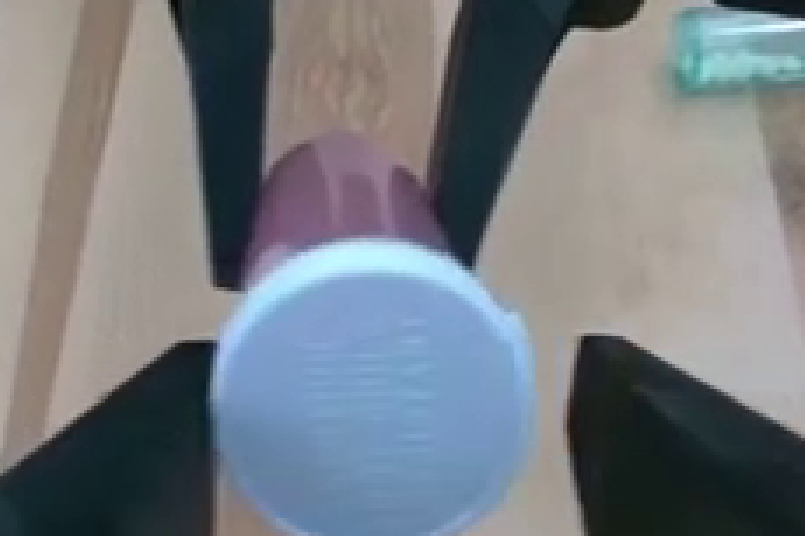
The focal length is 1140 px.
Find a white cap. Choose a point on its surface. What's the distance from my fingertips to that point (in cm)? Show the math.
Where the fingertips would meet: pixel (401, 390), depth ≈ 10.9 cm
White cap: pixel (372, 359), depth ≈ 9.0 cm
Ahead = object depth - fingertip depth = 9.0 - 10.9 = -1.9 cm
Right of the fingertips ≈ -0.4 cm
Down from the fingertips ≈ -0.6 cm
Total distance = sqrt(ahead^2 + right^2 + down^2) = sqrt((-1.9)^2 + (-0.4)^2 + (-0.6)^2) = 2.0 cm
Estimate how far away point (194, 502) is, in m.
0.09
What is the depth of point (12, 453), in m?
0.26
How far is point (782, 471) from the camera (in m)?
0.07
